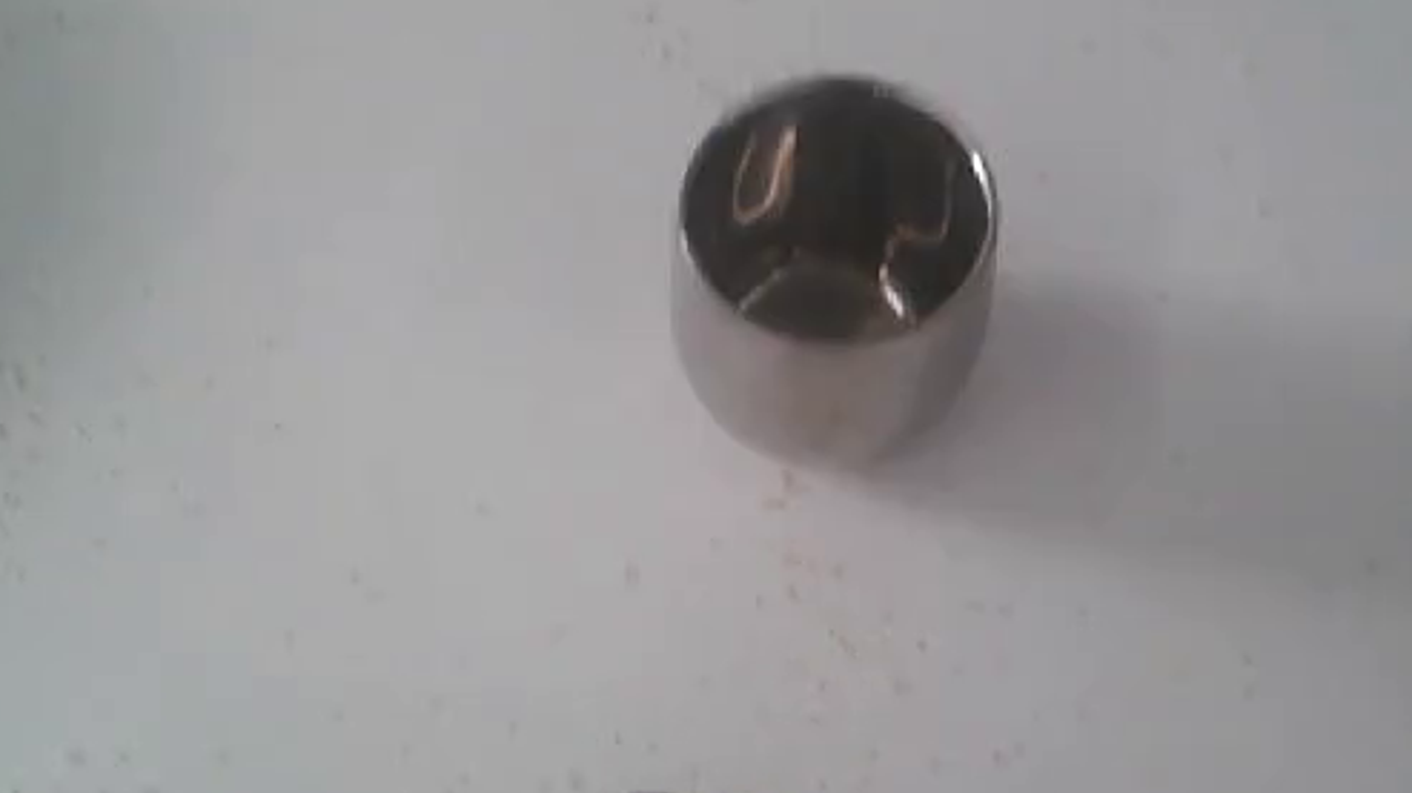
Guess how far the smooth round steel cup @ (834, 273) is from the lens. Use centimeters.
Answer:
The smooth round steel cup @ (834, 273) sits about 35.0cm away.
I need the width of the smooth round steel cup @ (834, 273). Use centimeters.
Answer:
I'd estimate 6.5cm.
